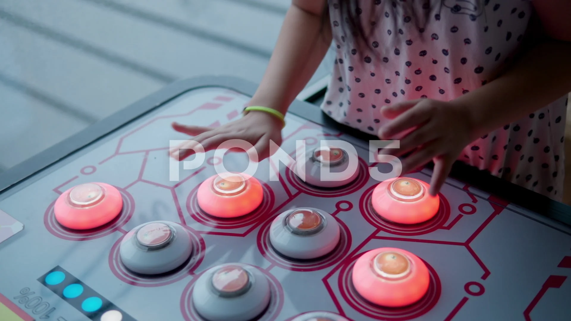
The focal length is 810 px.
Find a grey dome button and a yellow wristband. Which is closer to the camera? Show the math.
Grey dome button: pixel (156, 248), depth ≈ 86.1 cm
Yellow wristband: pixel (266, 111), depth ≈ 103.4 cm
Comparison: 86.1 < 103.4
Closer to the camera: grey dome button
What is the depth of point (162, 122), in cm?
109.4
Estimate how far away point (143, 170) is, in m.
1.004
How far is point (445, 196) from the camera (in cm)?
94.7
